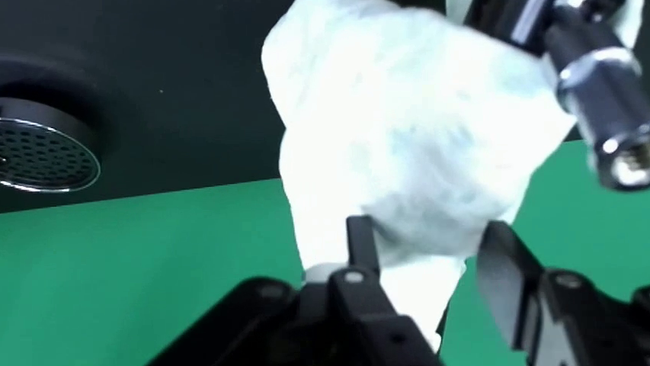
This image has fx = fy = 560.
Q1. How far are the spot at <345, 321> and the spot at <16, 252> from each other (mm)? No need to be exact.
A1. Approximately 683 mm.

Q2. How far are the spot at <37, 126> and the spot at <180, 254> from each other (mm)? No need to be exact.
A2. Approximately 309 mm.

Q3. How far are the spot at <360, 183> and the spot at <279, 285> from each other (mm)? No need to be exact.
A3. Approximately 55 mm.

